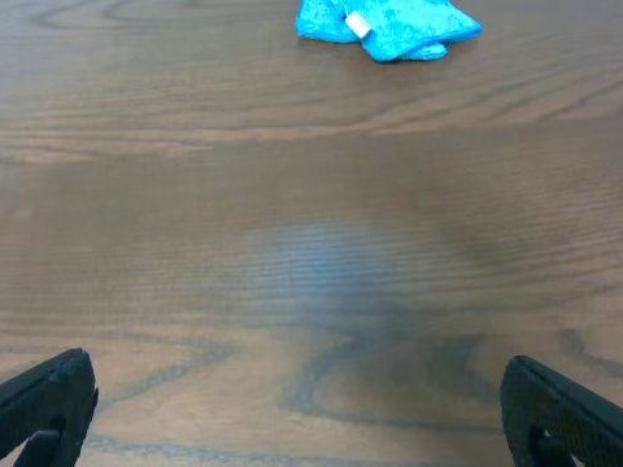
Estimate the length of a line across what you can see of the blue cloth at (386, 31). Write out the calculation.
True span ≈ 18.3 cm
Endpoints: (296, 31), (480, 31)
Apparent span = 480 - 296 = 184 px
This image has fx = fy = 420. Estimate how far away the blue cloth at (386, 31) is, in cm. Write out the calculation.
Distance = focal length · true span / apparent span = 420 · 18.3 / 184 = 41.8 cm
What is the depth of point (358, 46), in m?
0.434
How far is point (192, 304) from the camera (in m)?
0.298
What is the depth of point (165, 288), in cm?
30.6
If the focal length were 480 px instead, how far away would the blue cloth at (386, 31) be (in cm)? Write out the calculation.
Distance = focal length · true span / apparent span = 480 · 18.3 / 184 = 47.7 cm
